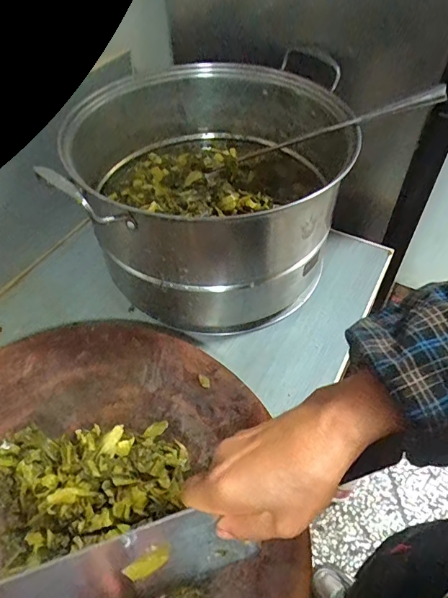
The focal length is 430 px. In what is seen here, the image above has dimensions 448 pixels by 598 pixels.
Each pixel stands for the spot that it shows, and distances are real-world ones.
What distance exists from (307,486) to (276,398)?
255mm

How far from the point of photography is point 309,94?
497 millimetres

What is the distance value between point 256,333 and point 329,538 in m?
0.764

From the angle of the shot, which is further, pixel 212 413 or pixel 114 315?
pixel 114 315

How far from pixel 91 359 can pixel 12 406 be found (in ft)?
0.300

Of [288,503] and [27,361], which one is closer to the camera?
[288,503]

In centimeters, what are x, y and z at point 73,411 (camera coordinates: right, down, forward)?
(-15.8, 11.8, 44.7)

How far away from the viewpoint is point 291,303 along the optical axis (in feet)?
1.869

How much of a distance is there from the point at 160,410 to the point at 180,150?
391 millimetres

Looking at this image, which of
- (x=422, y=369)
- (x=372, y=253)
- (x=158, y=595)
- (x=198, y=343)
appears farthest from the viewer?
(x=372, y=253)

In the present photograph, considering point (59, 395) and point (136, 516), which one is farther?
point (59, 395)

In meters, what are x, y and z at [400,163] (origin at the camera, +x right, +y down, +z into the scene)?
(0.241, -0.186, 0.584)

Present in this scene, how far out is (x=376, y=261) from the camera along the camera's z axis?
0.612 m

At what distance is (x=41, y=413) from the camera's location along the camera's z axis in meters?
0.444

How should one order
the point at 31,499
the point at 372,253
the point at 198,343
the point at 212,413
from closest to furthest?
1. the point at 31,499
2. the point at 212,413
3. the point at 198,343
4. the point at 372,253

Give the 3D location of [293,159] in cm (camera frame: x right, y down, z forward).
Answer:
(9.6, -19.2, 58.6)

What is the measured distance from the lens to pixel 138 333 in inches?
19.79

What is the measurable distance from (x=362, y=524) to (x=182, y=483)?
85.6cm

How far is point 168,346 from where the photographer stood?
49.7 cm

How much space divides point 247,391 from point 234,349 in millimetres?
91

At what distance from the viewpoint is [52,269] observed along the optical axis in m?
0.592

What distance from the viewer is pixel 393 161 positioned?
590mm

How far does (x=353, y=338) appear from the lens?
0.286m
